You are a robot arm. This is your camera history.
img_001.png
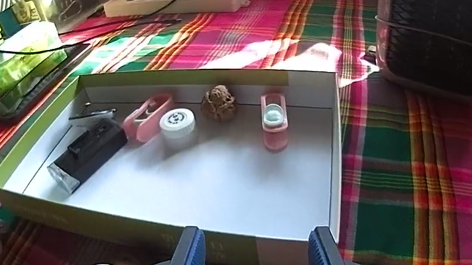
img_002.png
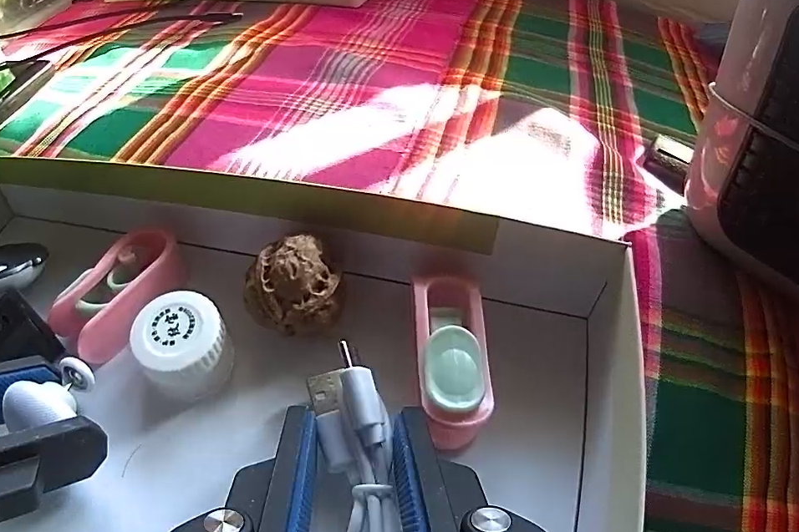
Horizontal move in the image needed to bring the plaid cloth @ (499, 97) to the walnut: left.
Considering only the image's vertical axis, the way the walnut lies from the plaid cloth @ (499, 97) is down.
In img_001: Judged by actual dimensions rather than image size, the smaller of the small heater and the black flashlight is the black flashlight.
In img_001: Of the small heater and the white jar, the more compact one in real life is the white jar.
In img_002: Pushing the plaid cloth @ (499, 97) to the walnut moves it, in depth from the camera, closer
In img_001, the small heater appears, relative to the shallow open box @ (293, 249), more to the right.
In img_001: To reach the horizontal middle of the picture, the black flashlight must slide right.
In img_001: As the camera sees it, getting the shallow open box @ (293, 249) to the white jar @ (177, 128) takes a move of 73 mm to the left, 63 mm up and 86 mm forward.
